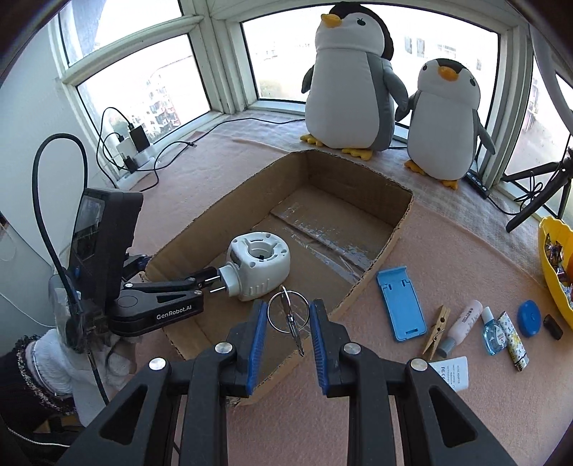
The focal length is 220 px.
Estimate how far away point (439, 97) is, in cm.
20.6
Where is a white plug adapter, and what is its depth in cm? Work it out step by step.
Position in the image: (259, 269)
Endpoints: (221, 280), (288, 247)
Apparent span = sqrt((288 - 221)^2 + (280 - 247)^2) = 75 px
Physical span: about 7.0 cm
Distance = focal length * physical span / apparent span = 220 * 7.0 / 75 = 20.5 cm
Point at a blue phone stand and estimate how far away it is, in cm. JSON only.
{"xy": [402, 303], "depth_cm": 19.9}
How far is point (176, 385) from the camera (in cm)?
6.3
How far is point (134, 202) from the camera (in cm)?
12.1
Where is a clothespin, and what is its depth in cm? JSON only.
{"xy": [434, 333], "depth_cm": 16.7}
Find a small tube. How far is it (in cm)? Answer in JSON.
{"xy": [462, 322], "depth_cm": 15.9}
